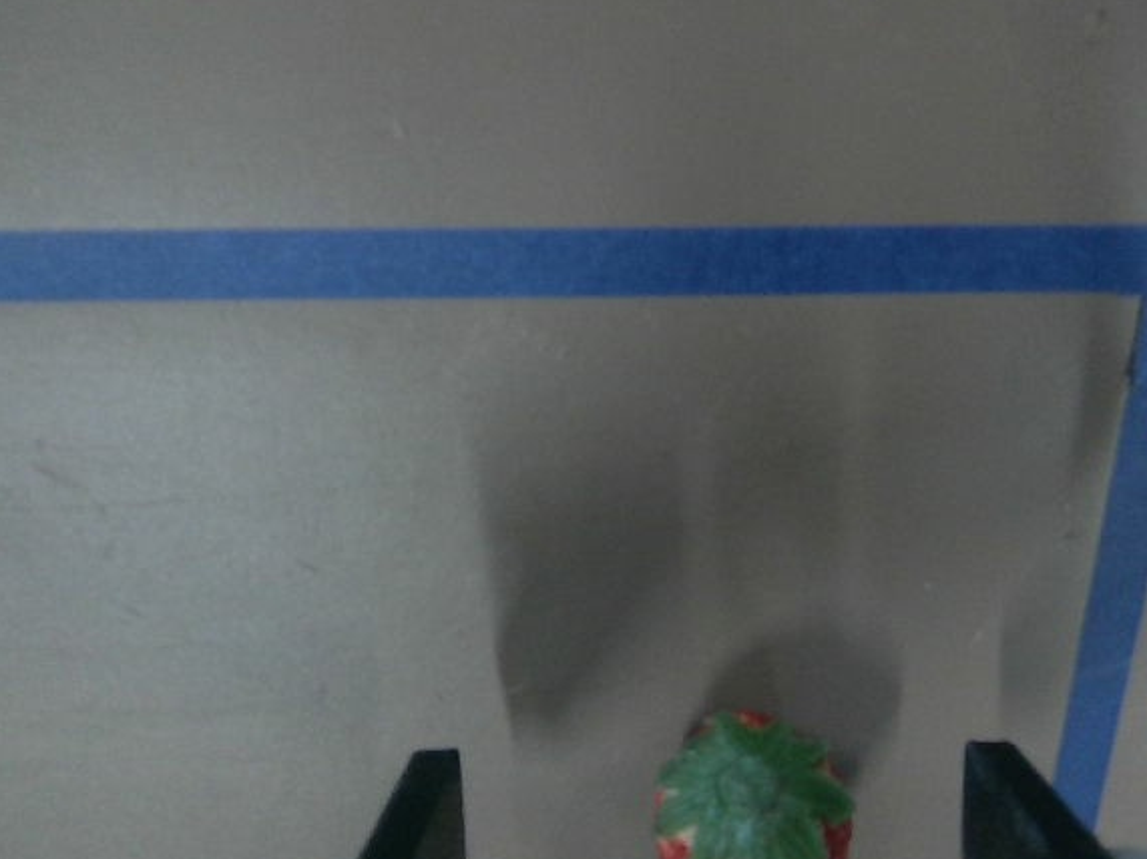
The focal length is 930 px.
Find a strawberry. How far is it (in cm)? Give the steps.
Location: (752, 801)
Endpoints: (657, 816), (850, 816)
Size in pixels = 850 - 657 = 193 px
True size ≈ 3.1 cm
Distance from the camera = focal length * true size / size in pixels = 930 * 3.1 / 193 = 14.9 cm
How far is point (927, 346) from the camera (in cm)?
15.2
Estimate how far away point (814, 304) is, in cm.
14.9
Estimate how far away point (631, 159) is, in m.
0.140
